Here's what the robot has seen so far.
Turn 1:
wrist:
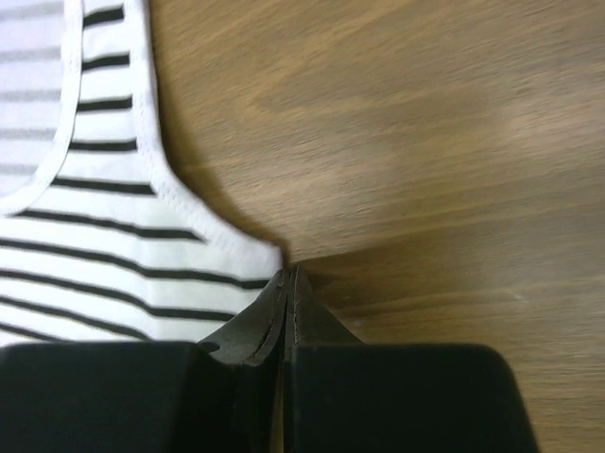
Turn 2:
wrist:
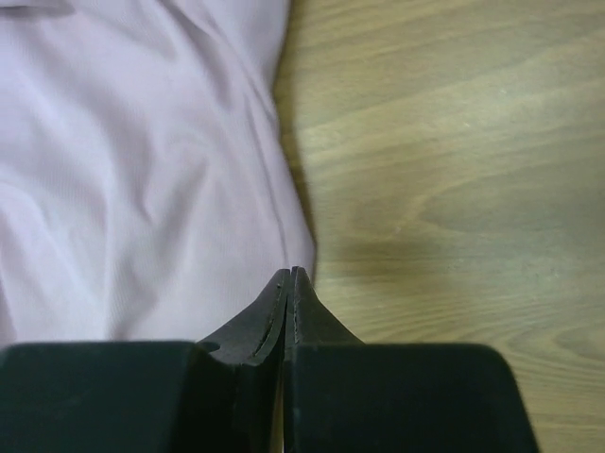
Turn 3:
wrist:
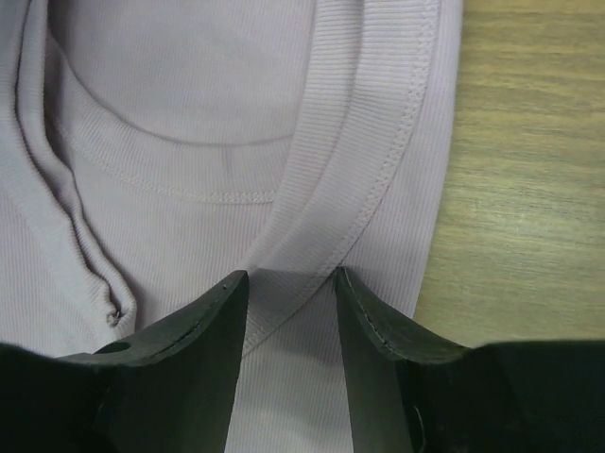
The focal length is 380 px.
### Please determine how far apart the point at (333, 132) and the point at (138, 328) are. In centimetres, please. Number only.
12.6

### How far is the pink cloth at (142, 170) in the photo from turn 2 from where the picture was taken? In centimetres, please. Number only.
21.1

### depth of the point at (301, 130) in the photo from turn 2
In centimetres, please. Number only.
18.5

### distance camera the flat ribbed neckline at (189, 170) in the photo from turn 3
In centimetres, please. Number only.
15.9

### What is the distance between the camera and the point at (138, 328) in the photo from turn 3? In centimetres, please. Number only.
17.4

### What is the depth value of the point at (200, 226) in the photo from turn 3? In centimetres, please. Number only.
16.2

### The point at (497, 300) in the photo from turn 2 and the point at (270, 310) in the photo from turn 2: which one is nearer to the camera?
point at (270, 310) in the photo from turn 2

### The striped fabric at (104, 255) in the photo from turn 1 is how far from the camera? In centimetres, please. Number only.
18.0

